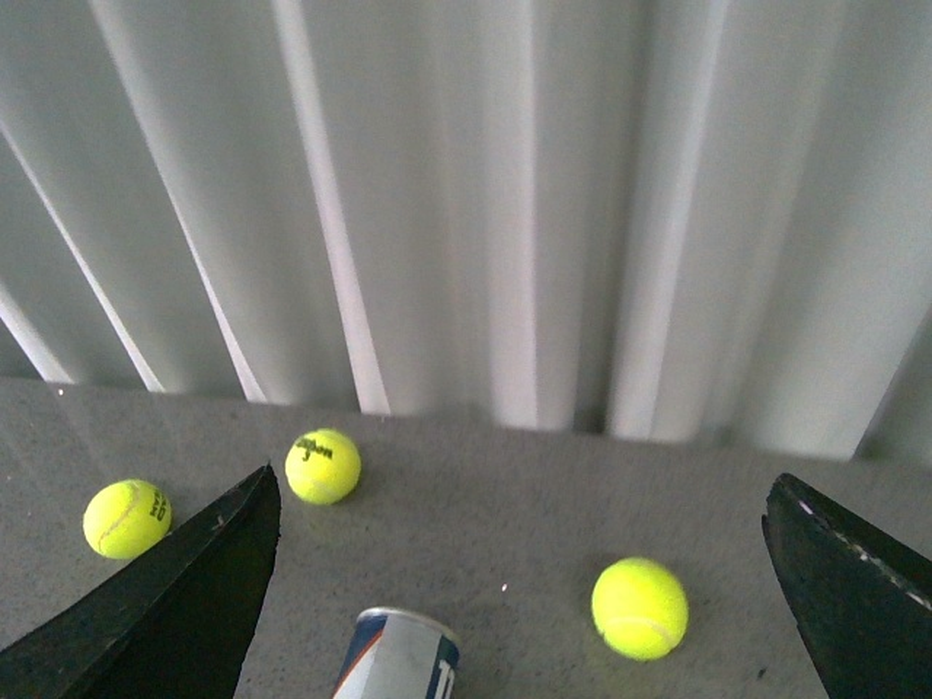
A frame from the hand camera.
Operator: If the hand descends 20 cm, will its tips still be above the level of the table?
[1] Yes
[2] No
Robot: [1] Yes
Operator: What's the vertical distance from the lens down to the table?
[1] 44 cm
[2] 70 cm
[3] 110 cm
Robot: [1] 44 cm
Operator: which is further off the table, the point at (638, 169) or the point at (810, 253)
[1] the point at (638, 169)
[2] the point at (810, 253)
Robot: [1] the point at (638, 169)
